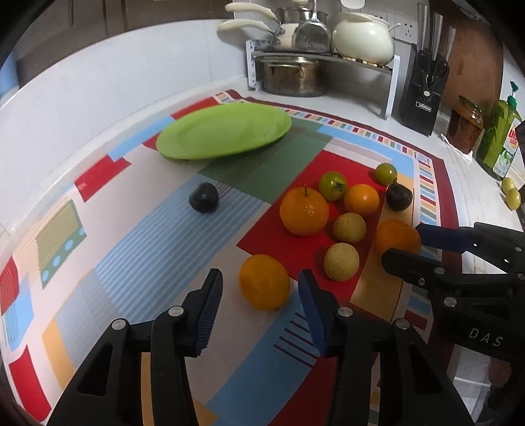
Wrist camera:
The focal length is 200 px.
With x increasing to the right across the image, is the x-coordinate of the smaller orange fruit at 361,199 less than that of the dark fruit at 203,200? no
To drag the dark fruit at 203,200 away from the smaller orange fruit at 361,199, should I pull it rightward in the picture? no
